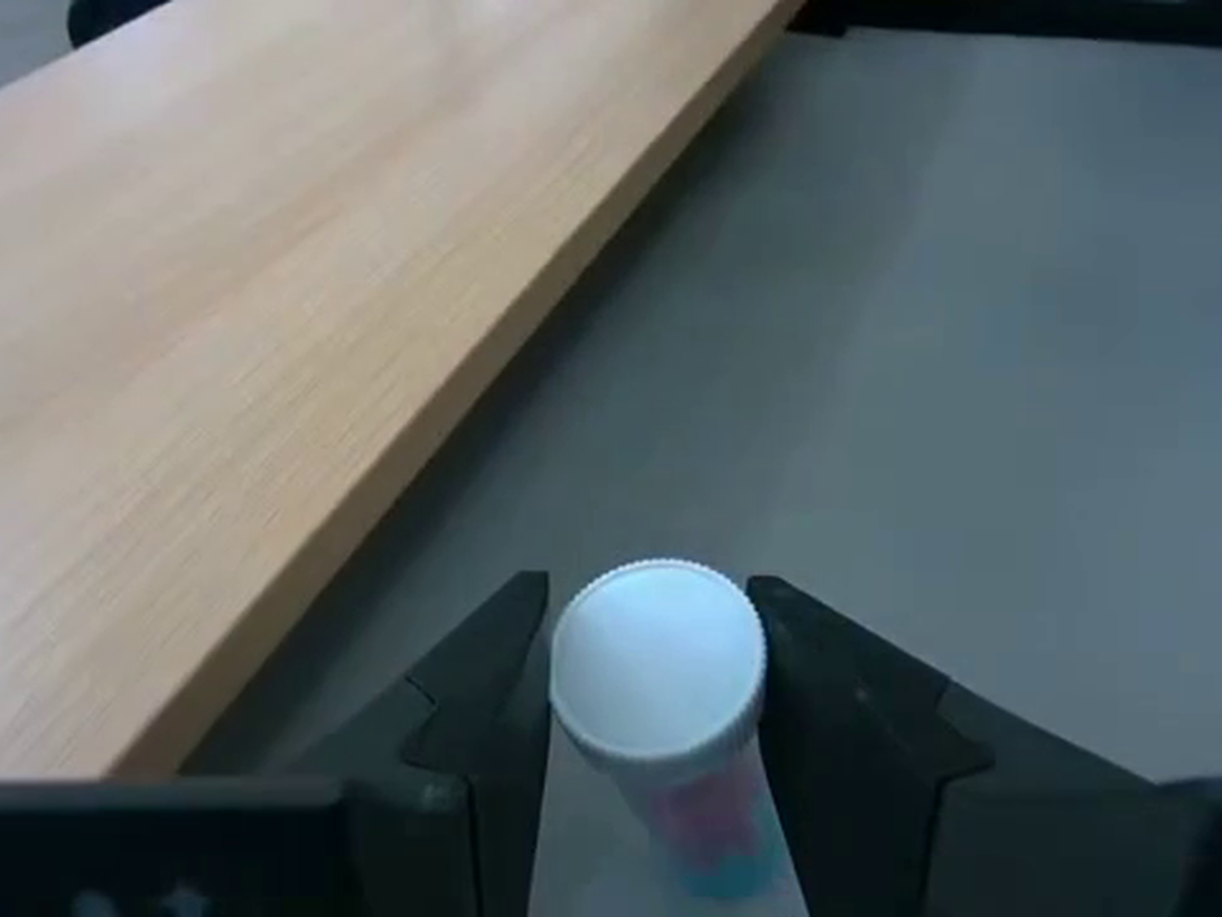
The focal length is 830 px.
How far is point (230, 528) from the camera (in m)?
0.132
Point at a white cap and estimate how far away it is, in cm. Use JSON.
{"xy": [660, 666], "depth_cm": 9.2}
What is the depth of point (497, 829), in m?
0.069
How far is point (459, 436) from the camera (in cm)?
20.0
